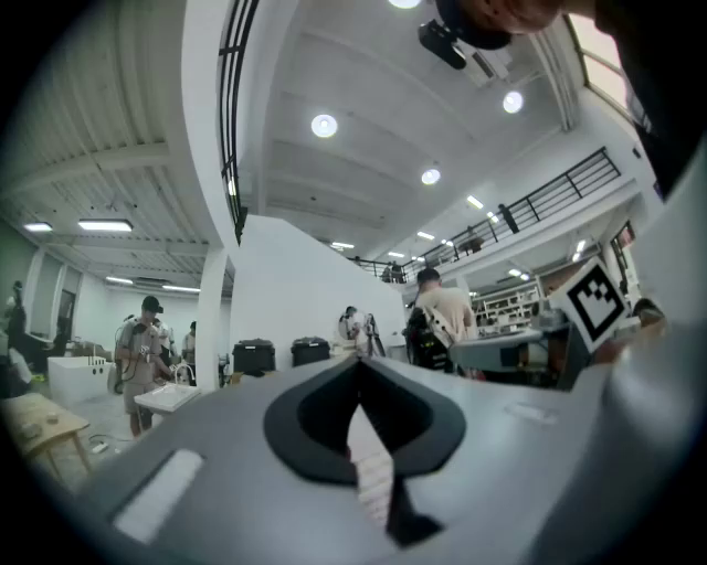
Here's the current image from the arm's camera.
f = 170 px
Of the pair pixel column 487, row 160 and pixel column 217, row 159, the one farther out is pixel column 487, row 160.
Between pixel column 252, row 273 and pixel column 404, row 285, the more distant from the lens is pixel column 404, row 285.
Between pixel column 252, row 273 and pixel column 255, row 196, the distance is 2.8m.
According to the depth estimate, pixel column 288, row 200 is 6.0m from the camera.
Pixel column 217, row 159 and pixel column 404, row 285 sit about 6.9m from each other.
